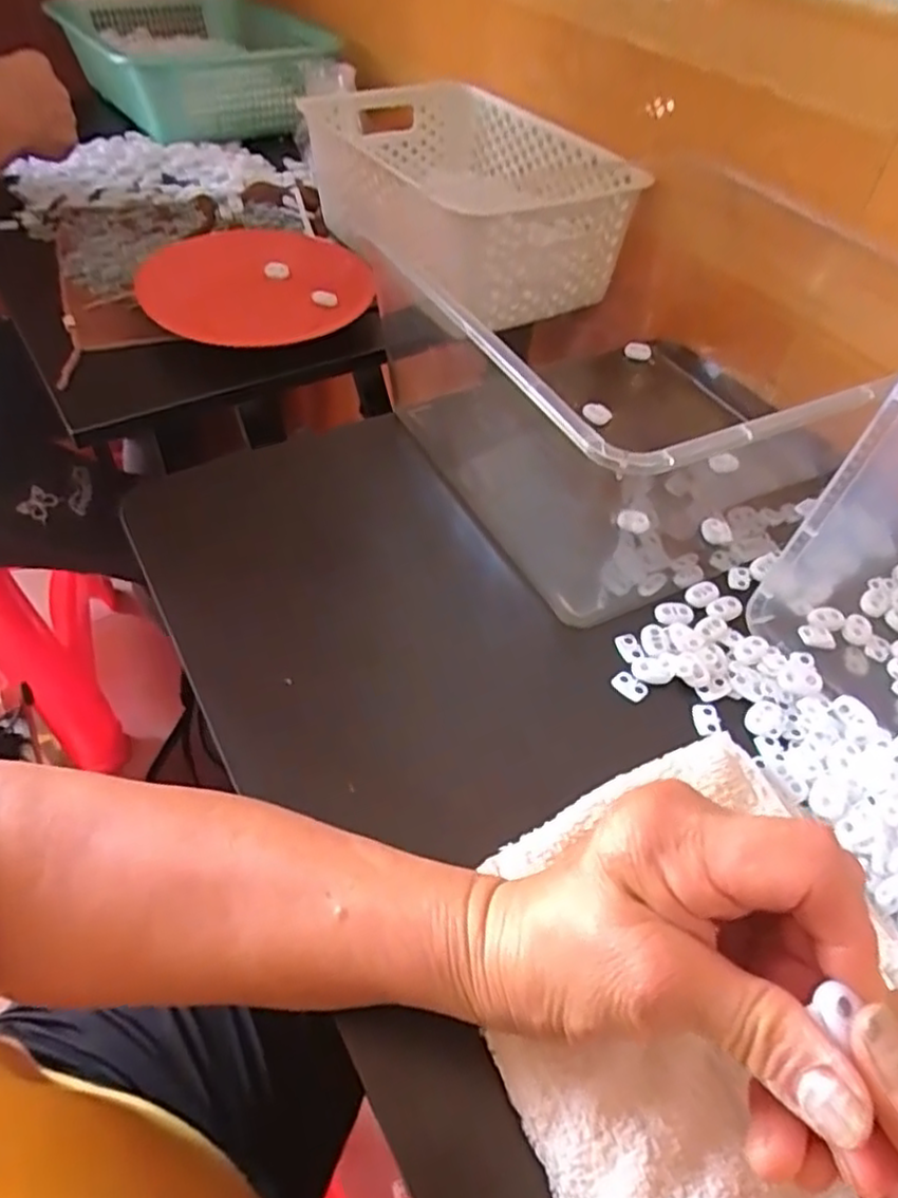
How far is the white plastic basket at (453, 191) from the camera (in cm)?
68.9
